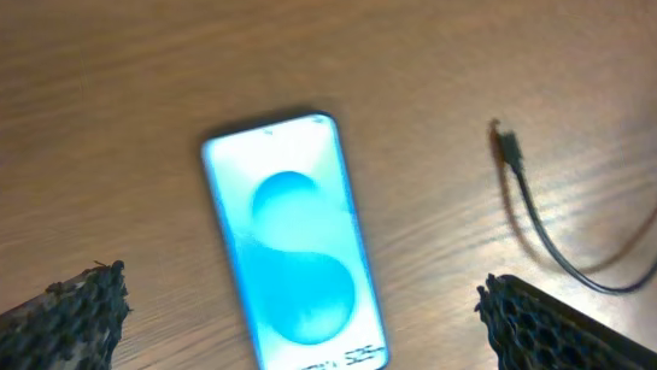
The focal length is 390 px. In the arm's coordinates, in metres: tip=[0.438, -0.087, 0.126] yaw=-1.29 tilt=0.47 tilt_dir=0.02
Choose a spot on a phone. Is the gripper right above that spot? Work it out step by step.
Phone: at (275, 165)
Going straight down, the gripper lands at: (281, 211)
Offset right in the picture: about -0.003 m
Offset up in the picture: about 0.026 m
Picture right, in the arm's axes = (cos(yaw), sin(yaw)) = (cos(-1.29), sin(-1.29)) = (0.277, -0.961)
Picture up, in the arm's axes = (-sin(yaw), cos(yaw)) = (0.961, 0.277)
Move = offset right * picture right + offset up * picture up = -0.003 * (0.277, -0.961) + 0.026 * (0.961, 0.277) = (0.024, 0.010) m
New position = tip + move = (0.438, -0.087) + (0.024, 0.010) = (0.462, -0.077) m
Length of the move = sqrt(0.024^2 + 0.010^2) = 0.026 m
Lined up (within 0.02 m)? 0.026 >= 0.02, so no
